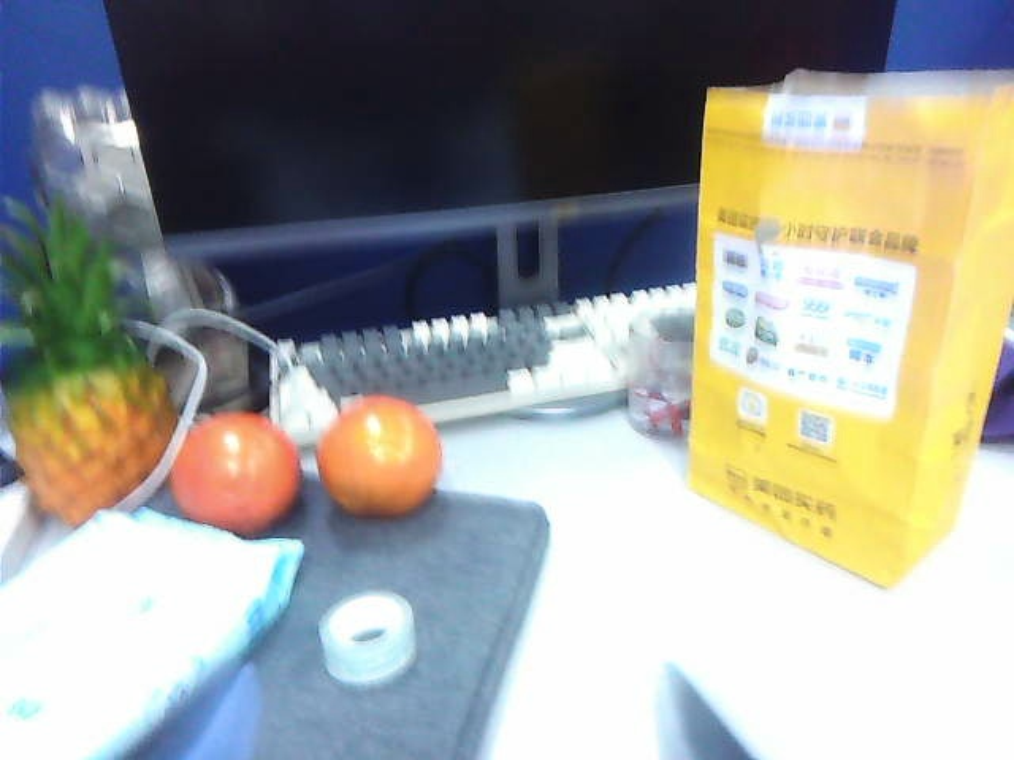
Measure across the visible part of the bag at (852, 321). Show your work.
Actual size ~ 28.2 cm
Opposite edges: (843, 566), (863, 77)
Apparent size = sqrt((863 - 843)**2 + (566 - 77)**2) = 489 px
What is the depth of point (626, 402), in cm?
64.9
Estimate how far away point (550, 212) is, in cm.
60.7
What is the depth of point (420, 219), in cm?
57.5
